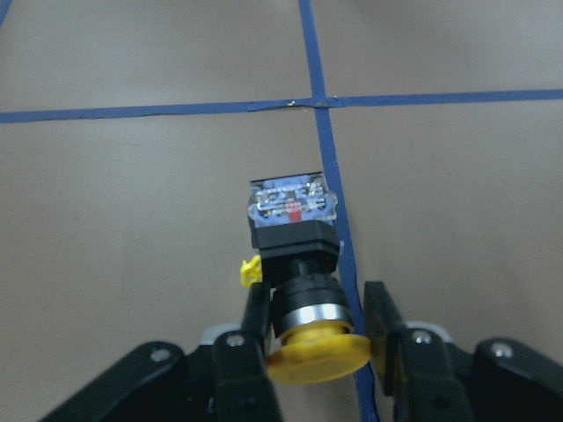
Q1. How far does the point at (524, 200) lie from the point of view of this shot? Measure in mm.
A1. Around 248 millimetres.

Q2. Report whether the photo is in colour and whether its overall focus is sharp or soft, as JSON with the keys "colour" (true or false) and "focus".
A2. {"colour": true, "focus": "soft"}

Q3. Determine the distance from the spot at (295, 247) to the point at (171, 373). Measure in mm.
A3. It comes to 67 millimetres.

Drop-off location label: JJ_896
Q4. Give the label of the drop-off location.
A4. The drop-off location label is JJ_896.

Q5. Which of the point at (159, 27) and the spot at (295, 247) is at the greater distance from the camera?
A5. Farther: the point at (159, 27)

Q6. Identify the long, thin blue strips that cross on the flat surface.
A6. They look like strips of blue tape.

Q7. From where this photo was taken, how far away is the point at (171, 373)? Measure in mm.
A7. Roughly 101 millimetres.

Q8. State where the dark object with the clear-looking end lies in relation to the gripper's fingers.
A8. Between and just beyond the fingers

